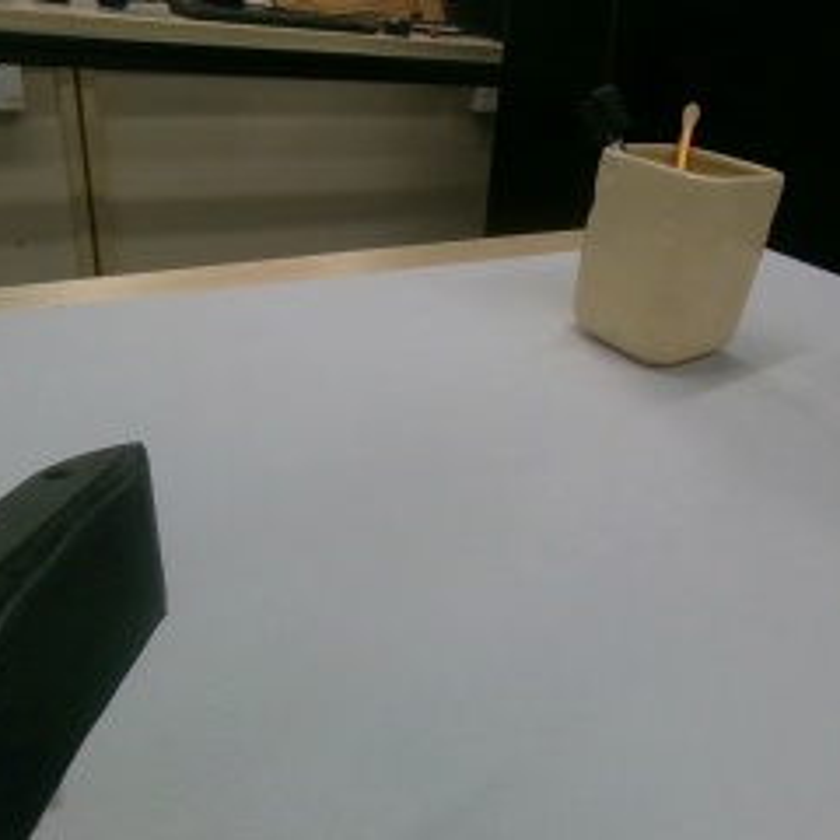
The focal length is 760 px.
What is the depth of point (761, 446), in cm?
37.5
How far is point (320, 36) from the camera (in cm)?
123.2
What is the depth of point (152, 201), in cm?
147.6
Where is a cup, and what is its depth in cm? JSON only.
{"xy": [673, 250], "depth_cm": 40.3}
